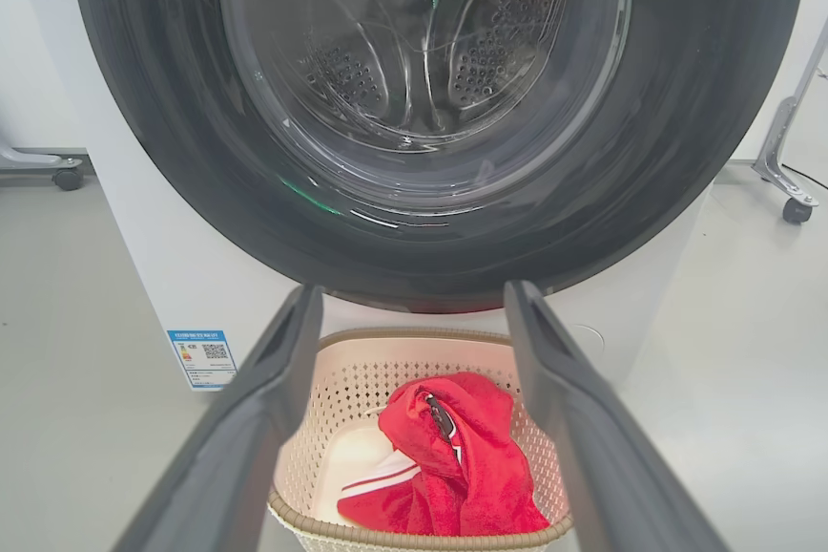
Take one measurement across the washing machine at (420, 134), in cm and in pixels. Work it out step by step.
Real size ≈ 51.6 cm
Edges: (85, 134), (743, 134)
Apparent size = 743 − 85 = 658 px
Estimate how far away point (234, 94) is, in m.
0.386
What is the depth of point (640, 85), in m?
0.346
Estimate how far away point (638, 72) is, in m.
0.344
